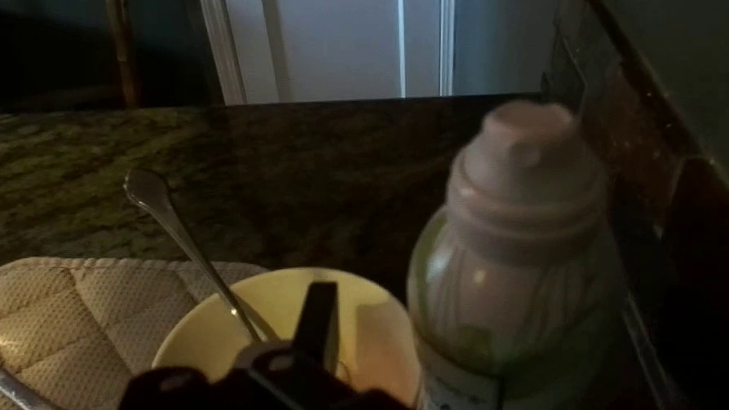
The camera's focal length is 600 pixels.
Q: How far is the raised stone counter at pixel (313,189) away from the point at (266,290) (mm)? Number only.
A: 170
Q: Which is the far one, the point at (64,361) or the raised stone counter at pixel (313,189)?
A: raised stone counter at pixel (313,189)
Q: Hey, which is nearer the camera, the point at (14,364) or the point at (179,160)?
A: point at (14,364)
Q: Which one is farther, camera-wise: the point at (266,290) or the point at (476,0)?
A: point at (476,0)
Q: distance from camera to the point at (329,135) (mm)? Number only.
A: 501
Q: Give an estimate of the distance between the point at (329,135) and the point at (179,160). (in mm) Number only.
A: 122
